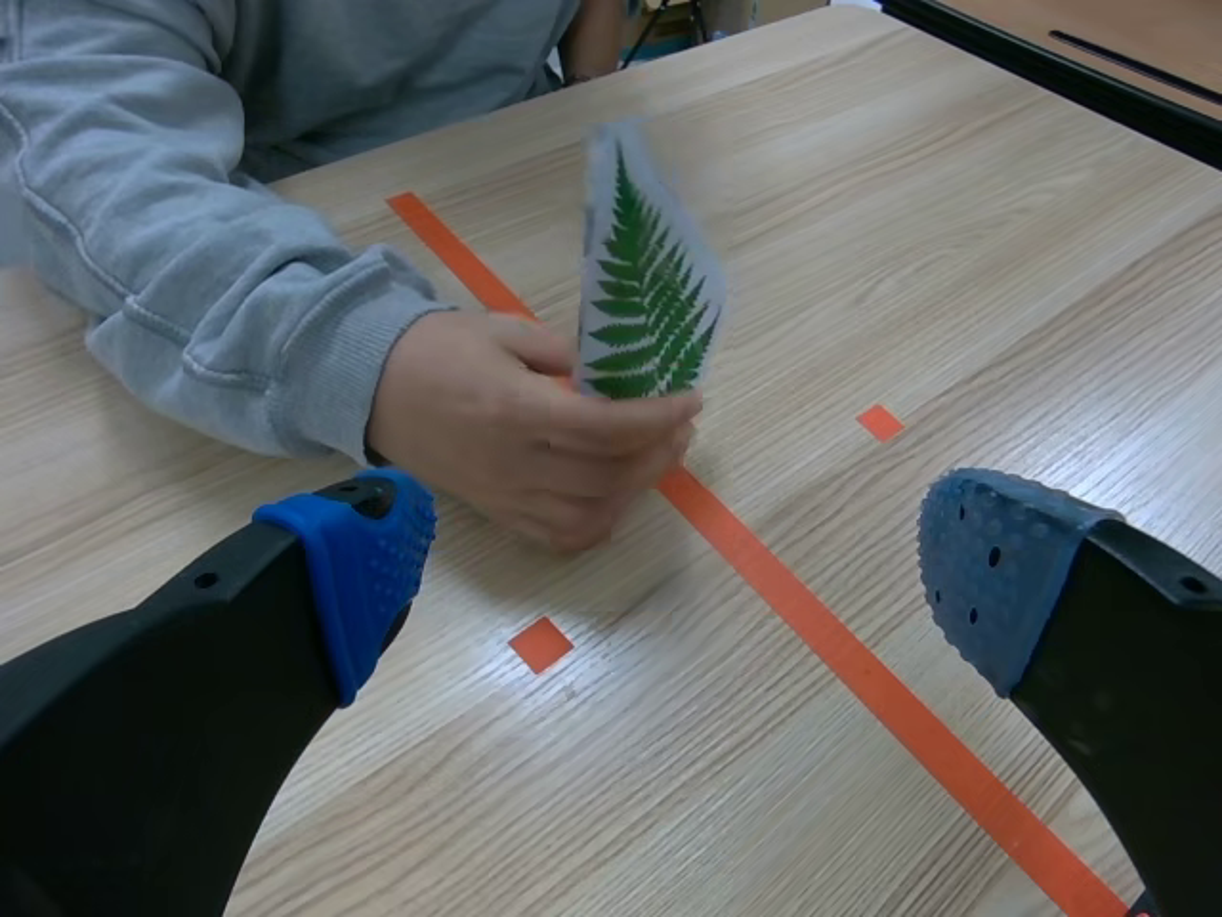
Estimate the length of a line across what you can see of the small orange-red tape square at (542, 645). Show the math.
True size ~ 2.0 cm
Endpoints: (527, 627), (556, 662)
Size in pixels = sqrt((556 - 527)**2 + (662 - 627)**2) = 45 px
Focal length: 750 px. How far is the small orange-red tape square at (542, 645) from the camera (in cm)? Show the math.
Distance = focal length * true size / size in pixels = 750 * 2.0 / 45 = 33.3 cm
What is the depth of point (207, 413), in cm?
32.0
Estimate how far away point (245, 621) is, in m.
0.08
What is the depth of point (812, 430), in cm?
38.8
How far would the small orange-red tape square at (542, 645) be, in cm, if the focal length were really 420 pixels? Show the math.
Distance = focal length * true size / size in pixels = 420 * 2.0 / 45 = 18.7 cm
